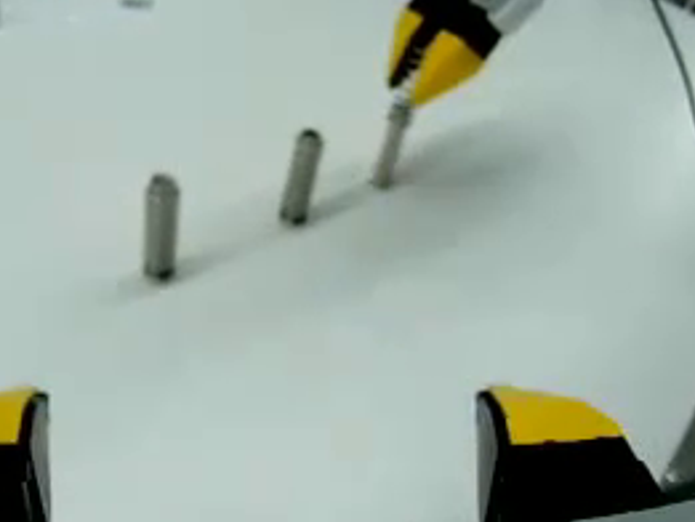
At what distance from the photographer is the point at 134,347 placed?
9.26 inches

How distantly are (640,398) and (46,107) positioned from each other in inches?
16.49

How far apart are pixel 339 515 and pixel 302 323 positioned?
0.320ft

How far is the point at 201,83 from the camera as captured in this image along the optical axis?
0.412 metres

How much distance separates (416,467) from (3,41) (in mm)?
455

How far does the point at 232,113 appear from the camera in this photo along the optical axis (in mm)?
392

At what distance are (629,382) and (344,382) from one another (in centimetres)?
16.3

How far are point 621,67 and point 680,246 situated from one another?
16.82 inches

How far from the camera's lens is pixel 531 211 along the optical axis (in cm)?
38.5

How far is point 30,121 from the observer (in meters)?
0.327

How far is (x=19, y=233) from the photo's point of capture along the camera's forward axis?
0.851 feet

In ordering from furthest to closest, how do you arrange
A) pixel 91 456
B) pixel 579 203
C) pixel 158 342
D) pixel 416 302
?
pixel 579 203 > pixel 416 302 > pixel 158 342 > pixel 91 456

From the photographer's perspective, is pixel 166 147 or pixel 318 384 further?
pixel 166 147

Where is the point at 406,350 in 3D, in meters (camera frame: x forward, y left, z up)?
(0.273, -0.029, -0.044)

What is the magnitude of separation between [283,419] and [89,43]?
0.370m

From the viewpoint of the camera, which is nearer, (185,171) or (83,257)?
(83,257)

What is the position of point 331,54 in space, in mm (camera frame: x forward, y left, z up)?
(508, 12, 193)

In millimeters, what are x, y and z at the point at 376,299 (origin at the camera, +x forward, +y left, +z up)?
(293, -15, -20)

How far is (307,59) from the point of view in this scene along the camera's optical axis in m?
0.489

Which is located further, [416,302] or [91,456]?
[416,302]

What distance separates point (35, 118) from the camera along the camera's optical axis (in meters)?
0.330

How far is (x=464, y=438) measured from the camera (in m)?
0.243

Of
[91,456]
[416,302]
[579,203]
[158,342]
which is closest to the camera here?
[91,456]
